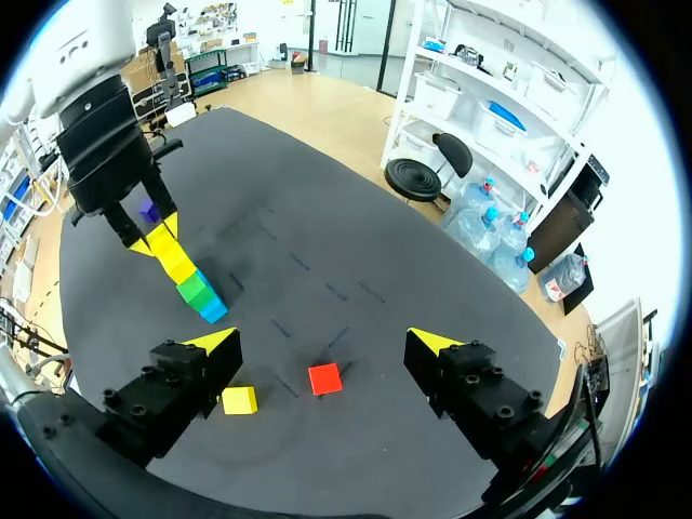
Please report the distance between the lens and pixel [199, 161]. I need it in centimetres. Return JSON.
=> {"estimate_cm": 43.2}
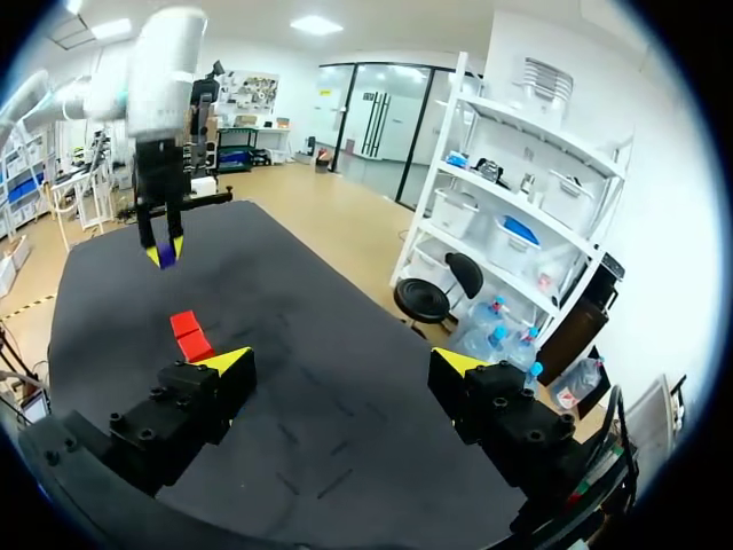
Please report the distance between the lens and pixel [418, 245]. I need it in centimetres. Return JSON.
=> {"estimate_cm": 165.4}
